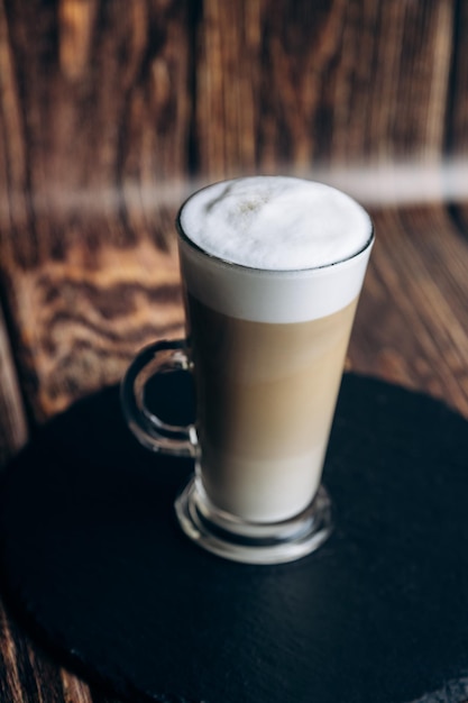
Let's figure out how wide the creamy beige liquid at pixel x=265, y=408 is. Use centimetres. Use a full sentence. For the creamy beige liquid at pixel x=265, y=408, the width is 5.7 centimetres.
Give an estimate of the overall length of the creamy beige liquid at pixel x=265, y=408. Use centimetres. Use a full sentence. The longest measurement of the creamy beige liquid at pixel x=265, y=408 is around 8.2 centimetres.
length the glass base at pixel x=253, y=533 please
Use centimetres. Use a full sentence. In the real world, the longest dimension of the glass base at pixel x=253, y=533 is about 6.7 centimetres.
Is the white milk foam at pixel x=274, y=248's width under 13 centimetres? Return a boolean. true
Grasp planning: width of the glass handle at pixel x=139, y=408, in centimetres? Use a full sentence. The span of the glass handle at pixel x=139, y=408 from edge to edge is 3.3 centimetres.
